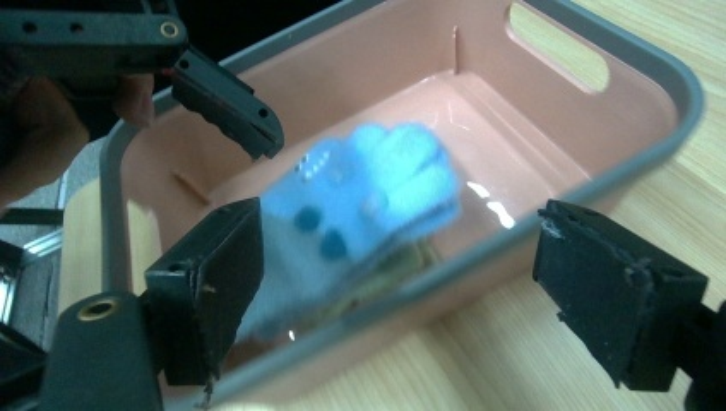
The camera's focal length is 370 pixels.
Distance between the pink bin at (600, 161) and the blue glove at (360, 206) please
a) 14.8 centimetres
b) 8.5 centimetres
a
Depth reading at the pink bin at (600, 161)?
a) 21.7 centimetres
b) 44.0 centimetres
a
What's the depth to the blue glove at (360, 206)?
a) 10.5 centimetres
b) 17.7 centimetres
b
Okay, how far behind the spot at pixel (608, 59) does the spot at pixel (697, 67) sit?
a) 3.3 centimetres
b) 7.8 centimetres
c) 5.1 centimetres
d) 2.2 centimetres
b
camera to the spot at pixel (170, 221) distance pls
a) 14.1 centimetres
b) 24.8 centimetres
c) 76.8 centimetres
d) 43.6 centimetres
b
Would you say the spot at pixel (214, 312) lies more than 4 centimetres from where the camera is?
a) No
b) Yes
b
